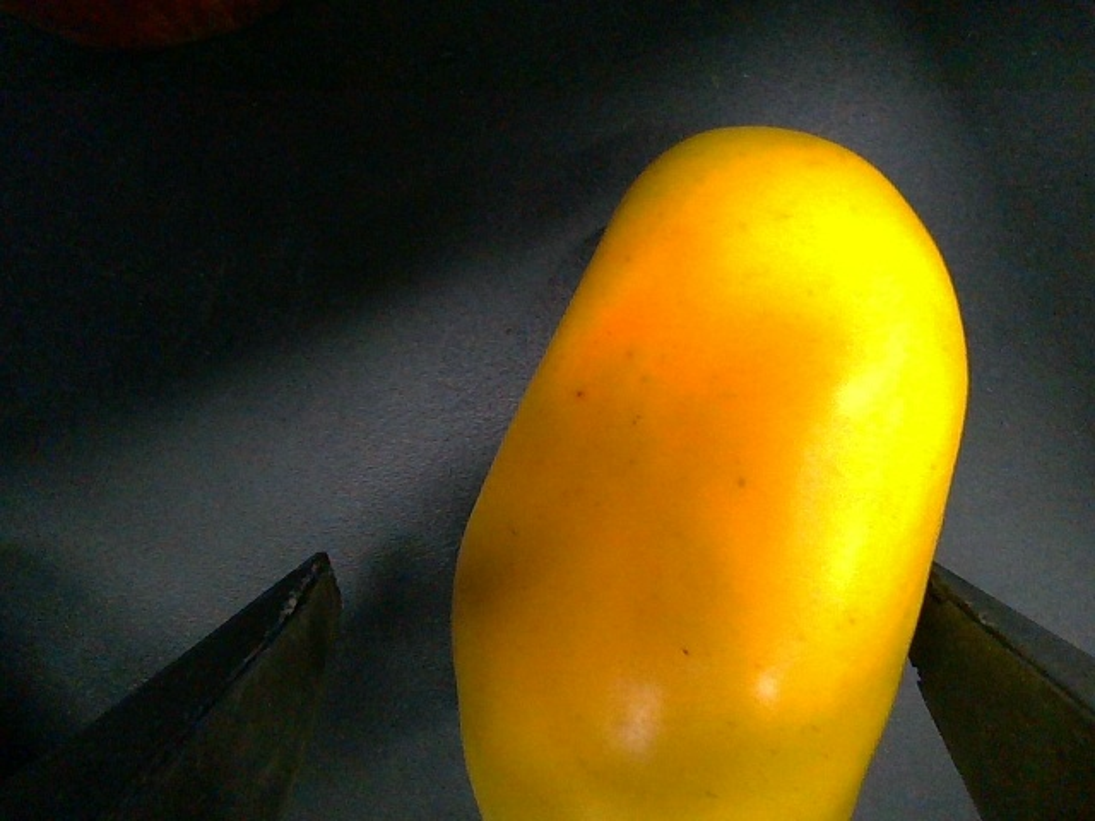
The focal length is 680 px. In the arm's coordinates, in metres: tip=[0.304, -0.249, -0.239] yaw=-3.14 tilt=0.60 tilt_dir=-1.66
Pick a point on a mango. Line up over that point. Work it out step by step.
Mango: pixel (719, 481)
Where the gripper would land: (601, 571)
Gap right in the picture ≈ 0.008 m
Gap up in the picture ≈ 0.014 m
Picture right, in the arm's axes = (cos(yaw), sin(yaw)) = (cos(-3.14), sin(-3.14)) = (-1.000, -0.002)
Picture up, in the arm's axes = (-sin(yaw), cos(yaw)) = (0.002, -1.000)
Move = gap right × picture right + gap up × picture up = 0.008 × (-1.000, -0.002) + 0.014 × (0.002, -1.000) = (-0.008, -0.014) m
New position = tip + move = (0.304, -0.249) + (-0.008, -0.014) = (0.296, -0.263) m
Length of the move = √((-0.008)² + (-0.014)²) = 0.016 m
Lined up to begin with (within 0.02 m)? 0.016 < 0.02, so yes
